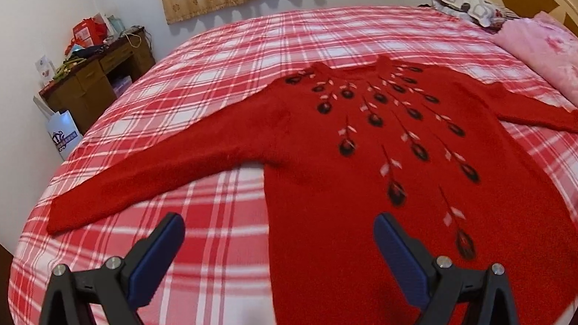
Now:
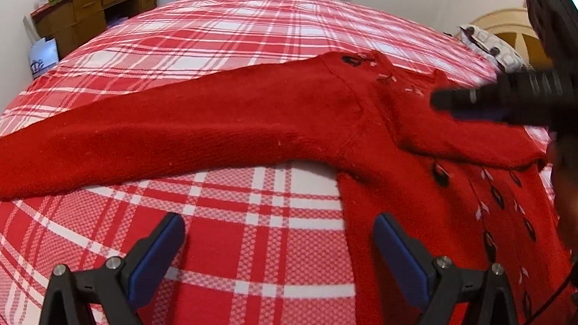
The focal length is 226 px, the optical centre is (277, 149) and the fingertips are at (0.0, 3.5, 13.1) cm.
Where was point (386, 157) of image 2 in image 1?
[298, 148]
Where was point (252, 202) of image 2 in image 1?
[216, 197]
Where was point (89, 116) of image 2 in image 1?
[124, 167]
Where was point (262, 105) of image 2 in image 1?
[224, 134]
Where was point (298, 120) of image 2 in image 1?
[245, 138]
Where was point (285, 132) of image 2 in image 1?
[233, 148]
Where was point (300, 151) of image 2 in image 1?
[241, 158]
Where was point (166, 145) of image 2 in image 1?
[167, 174]
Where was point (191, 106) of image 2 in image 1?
[183, 148]
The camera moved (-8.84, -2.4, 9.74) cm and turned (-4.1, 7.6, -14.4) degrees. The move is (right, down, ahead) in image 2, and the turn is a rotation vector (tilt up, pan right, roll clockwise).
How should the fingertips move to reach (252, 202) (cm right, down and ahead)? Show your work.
Match in image 1: (216, 197)
Lens distortion: small
Without the rotation = (216, 197) rotated by (4.1, -7.6, 14.4) degrees = (175, 161)
Parallax in x = 175 - 252 = -77 px
Pixels from centre = 175 - 277 = -102 px
Depth = (focal length * move right - pixels from centre * move ahead) / parallax = (226 * (-8.84) - (-102) * 9.74) / (-77) = (-1997.84 - (-993.48)) / (-77) = -1004.36 / (-77) = 13.0 cm
Right of the camera = (x - centre x) * depth / focal length = (252 - 277) * 13.0 / 226 = -1.4 cm
Down from the camera = (y - centre y) * depth / focal length = (202 - 149) * 13.0 / 226 = 3.0 cm
From the fingertips = (right, down, depth) - fingertips = (-1.4, 3.0, 13.0) - (0.0, 3.5, 13.1) = (-1.4, -0.5, -0.1) cm
Between the fingers? yes
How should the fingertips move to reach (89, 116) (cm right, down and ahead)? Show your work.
Match in image 1: (124, 167)
Lens distortion: too large to triangulate
Depth ≈ 15.9 cm
Right of the camera ≈ -17.9 cm
Down from the camera ≈ -3.2 cm
From the fingertips = (right, down, depth) - fingertips = (-17.9, -3.2, 15.9) - (0.0, 3.5, 13.1) = (-17.9, -6.7, 2.8) cm
Between the fingers? no
